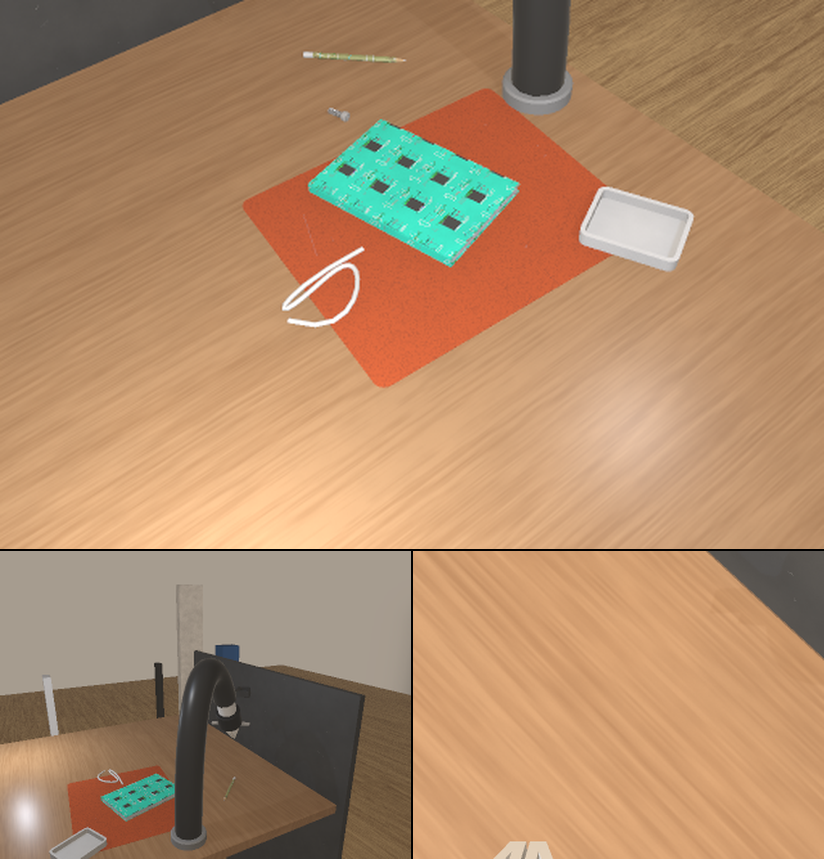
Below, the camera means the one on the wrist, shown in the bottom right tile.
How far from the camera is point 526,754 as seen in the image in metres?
0.270

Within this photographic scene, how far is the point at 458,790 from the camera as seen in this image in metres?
0.265

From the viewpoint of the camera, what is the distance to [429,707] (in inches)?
10.61

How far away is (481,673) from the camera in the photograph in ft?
0.898

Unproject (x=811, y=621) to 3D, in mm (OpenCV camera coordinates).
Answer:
(123, -54, 317)

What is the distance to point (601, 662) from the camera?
0.917 ft

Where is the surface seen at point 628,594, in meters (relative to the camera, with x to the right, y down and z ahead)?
(0.006, -0.064, 0.286)

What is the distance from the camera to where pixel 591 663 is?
27.9 cm

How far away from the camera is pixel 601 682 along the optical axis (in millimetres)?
278

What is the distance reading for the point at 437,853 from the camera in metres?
0.260

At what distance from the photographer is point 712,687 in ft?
0.924
